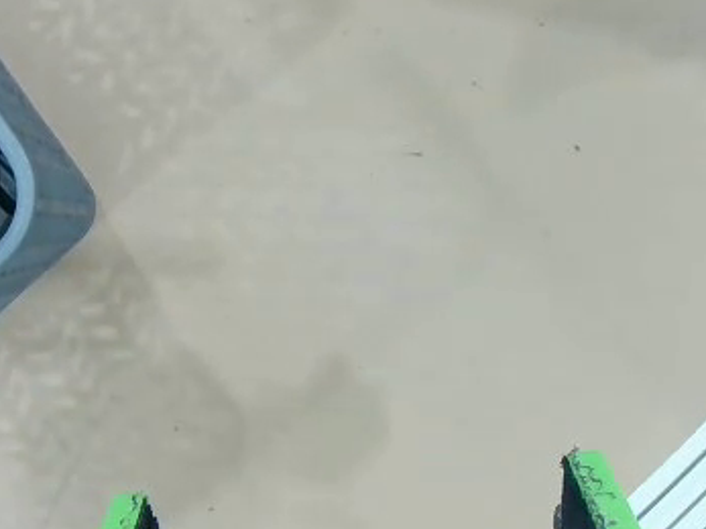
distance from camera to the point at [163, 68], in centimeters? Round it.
Roughly 32 centimeters
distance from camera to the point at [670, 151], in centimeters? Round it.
Roughly 35 centimeters
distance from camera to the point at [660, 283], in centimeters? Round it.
Roughly 35 centimeters
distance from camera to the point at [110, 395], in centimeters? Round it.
Roughly 32 centimeters
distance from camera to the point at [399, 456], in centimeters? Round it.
Roughly 34 centimeters
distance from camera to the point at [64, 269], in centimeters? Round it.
Roughly 32 centimeters
